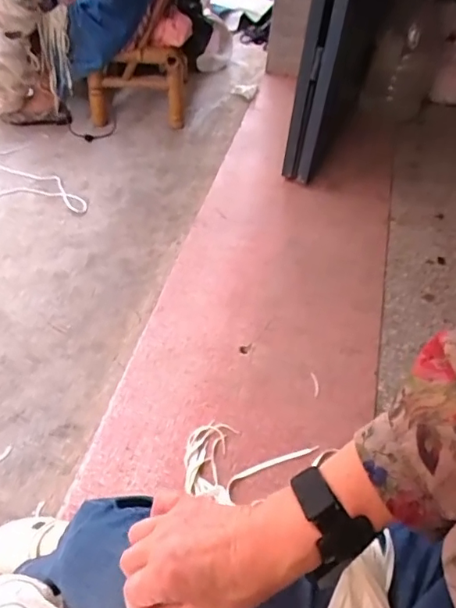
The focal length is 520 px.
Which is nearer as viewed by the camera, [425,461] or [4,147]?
[425,461]

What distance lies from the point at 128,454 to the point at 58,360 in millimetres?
280

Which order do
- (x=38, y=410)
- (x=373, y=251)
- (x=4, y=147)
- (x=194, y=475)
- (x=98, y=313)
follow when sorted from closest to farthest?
1. (x=194, y=475)
2. (x=38, y=410)
3. (x=98, y=313)
4. (x=373, y=251)
5. (x=4, y=147)

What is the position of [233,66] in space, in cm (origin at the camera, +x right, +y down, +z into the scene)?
(2.0, -96.6, 211.9)

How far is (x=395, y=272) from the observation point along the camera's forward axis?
1.335m

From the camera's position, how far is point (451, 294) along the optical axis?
4.264 ft

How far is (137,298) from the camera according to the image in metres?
1.241

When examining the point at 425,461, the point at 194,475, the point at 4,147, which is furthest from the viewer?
the point at 4,147

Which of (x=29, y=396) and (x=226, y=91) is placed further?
(x=226, y=91)

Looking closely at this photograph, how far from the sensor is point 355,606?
0.384 metres

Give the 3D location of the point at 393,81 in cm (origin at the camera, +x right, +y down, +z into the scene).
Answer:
(55.6, -74.5, 174.1)

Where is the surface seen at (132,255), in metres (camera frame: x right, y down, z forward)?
(-0.243, -0.123, 1.327)

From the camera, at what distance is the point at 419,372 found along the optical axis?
0.352m

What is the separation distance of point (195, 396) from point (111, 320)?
0.292m

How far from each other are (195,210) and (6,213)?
1.686 feet

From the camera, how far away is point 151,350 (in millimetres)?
1106

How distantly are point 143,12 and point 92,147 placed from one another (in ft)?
1.349

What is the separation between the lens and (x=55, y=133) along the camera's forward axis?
168.7 centimetres

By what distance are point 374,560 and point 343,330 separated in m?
0.788

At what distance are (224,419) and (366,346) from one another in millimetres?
363

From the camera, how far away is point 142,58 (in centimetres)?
156.5

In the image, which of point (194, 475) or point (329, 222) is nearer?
point (194, 475)

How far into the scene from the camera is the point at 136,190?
59.54 inches
